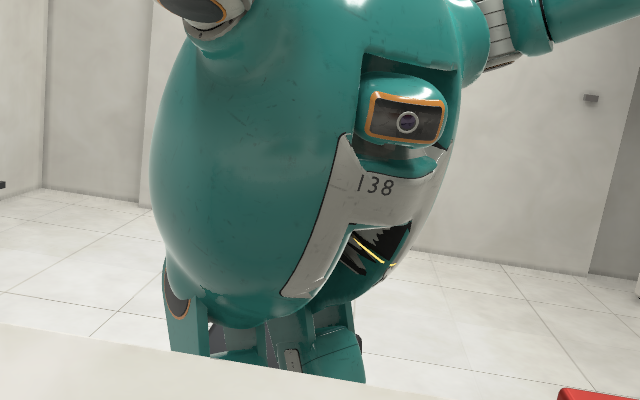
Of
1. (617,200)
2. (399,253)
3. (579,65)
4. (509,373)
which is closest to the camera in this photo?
(399,253)

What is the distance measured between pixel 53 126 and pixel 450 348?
3239mm

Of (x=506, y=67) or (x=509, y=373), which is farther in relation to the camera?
(x=506, y=67)

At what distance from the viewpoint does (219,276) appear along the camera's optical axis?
677 millimetres

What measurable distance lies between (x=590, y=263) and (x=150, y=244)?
300.3 cm

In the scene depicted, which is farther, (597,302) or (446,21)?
(597,302)

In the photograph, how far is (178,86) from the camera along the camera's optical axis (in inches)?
26.14

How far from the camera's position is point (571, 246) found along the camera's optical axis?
3.846 m

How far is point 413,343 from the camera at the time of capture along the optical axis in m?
2.468

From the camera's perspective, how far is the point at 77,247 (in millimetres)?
3063

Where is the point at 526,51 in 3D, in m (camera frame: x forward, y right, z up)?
(0.782, 0.288, 0.207)

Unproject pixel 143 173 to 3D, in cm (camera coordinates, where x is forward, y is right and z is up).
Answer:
(399.4, -125.8, 18.9)

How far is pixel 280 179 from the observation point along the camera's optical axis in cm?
59.9

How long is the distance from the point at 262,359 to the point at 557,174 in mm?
3426

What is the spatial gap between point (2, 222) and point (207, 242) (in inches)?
124.67

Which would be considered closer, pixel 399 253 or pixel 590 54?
pixel 399 253

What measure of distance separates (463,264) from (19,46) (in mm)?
3282

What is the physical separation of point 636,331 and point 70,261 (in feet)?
9.811

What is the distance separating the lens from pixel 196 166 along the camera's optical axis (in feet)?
2.076

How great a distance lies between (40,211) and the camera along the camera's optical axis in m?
3.619

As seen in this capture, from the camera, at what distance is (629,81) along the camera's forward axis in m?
3.608

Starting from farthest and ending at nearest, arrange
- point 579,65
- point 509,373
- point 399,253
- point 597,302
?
point 579,65
point 597,302
point 509,373
point 399,253

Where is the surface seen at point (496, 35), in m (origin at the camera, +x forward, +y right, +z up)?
(0.780, 0.246, 0.229)
